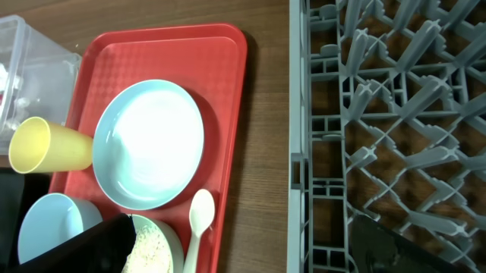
Q1. Could you estimate how far the cup at x=49, y=148 is from the fingertips of the gripper?
A1. 328 mm

Q2. Could you estimate how far the red tray at x=191, y=55 is from the fingertips of the gripper?
A2. 327 mm

Q3. Could you estimate how far the dishwasher rack at x=446, y=227 is from the fingertips of the gripper?
A3. 172 mm

